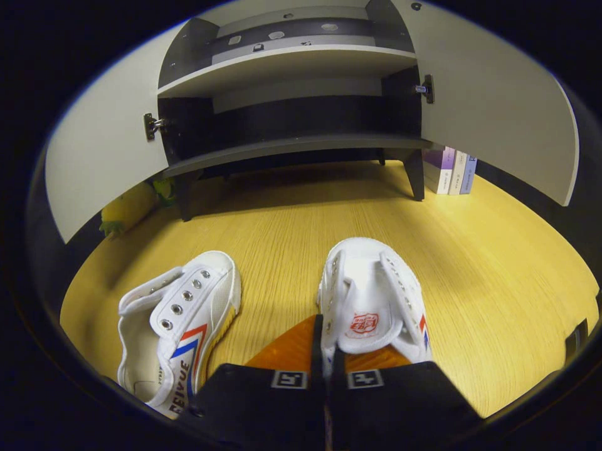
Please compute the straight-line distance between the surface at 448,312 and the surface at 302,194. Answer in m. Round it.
About 0.35 m.

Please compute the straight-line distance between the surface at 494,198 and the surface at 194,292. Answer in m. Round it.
About 0.59 m.

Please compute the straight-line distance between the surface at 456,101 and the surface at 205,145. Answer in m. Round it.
About 0.56 m.

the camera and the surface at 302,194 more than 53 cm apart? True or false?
False.

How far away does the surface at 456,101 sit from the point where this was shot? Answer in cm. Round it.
About 14 cm.

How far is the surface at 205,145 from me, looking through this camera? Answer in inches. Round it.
About 18 in.

